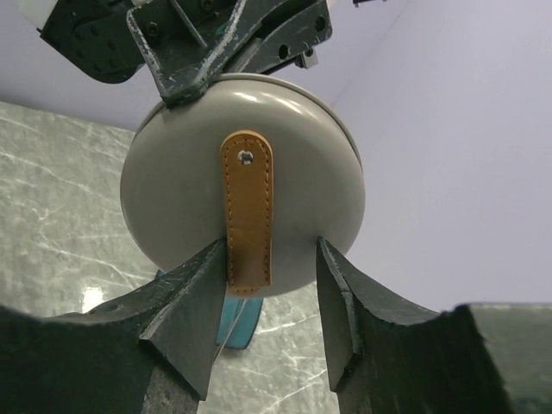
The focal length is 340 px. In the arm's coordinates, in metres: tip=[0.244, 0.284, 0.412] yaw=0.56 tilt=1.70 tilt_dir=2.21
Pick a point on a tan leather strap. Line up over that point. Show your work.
Tan leather strap: pixel (247, 208)
Spot straight below the gripper: (270, 247)
Gap right in the picture ≈ -0.020 m
Gap up in the picture ≈ -0.003 m
Picture right, in the arm's axes = (cos(yaw), sin(yaw)) = (cos(0.56), sin(0.56)) = (0.847, 0.531)
Picture up, in the arm's axes = (-sin(yaw), cos(yaw)) = (-0.531, 0.847)
Move = gap right × picture right + gap up × picture up = -0.020 × (0.847, 0.531) + (-0.003) × (-0.531, 0.847) = (-0.015, -0.013) m
Target = tip + move = (0.244, 0.284) + (-0.015, -0.013) = (0.229, 0.271) m
Distance to move = √((-0.015)² + (-0.013)²) = 0.01985 m
Lined up already (within 0.02 m)? 0.01985 < 0.02, so yes
